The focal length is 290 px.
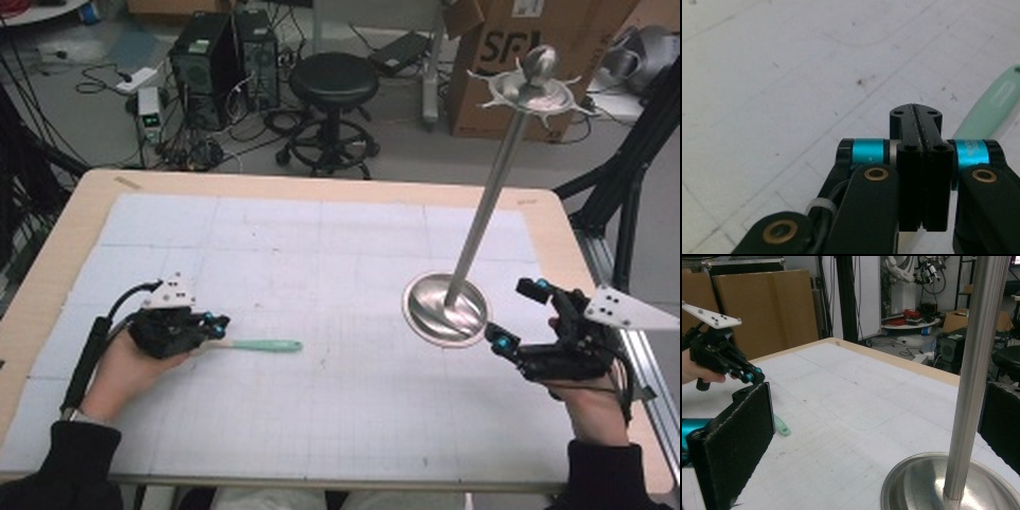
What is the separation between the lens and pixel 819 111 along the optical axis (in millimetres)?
171

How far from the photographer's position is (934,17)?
8.55 inches

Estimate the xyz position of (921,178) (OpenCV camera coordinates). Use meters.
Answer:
(0.020, 0.015, 0.080)

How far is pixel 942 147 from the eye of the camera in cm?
8.0

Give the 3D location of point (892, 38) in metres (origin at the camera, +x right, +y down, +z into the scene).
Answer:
(0.031, -0.065, 0.205)

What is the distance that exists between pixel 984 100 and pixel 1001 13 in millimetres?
101

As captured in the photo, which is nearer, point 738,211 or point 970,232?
point 970,232

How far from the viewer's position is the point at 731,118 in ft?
0.562

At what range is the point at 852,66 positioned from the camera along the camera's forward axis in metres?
0.191

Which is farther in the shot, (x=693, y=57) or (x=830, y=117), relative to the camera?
(x=693, y=57)

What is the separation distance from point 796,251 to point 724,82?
158 millimetres

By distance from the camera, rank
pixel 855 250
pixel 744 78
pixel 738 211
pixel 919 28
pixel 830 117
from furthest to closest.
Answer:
pixel 919 28, pixel 744 78, pixel 830 117, pixel 738 211, pixel 855 250

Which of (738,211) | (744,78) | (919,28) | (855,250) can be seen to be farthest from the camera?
(919,28)

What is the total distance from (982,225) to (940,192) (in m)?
0.021

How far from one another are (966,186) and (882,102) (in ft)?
0.364

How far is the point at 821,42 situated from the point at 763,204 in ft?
0.384

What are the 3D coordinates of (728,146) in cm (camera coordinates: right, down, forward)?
(-6.4, 1.0, 16.1)

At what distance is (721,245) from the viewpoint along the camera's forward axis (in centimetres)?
13.3

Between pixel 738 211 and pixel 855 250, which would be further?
pixel 738 211

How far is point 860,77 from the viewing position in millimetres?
185

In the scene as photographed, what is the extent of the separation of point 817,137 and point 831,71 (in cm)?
5.1

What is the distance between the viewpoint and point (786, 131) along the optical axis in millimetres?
165

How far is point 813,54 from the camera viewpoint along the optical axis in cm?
19.9
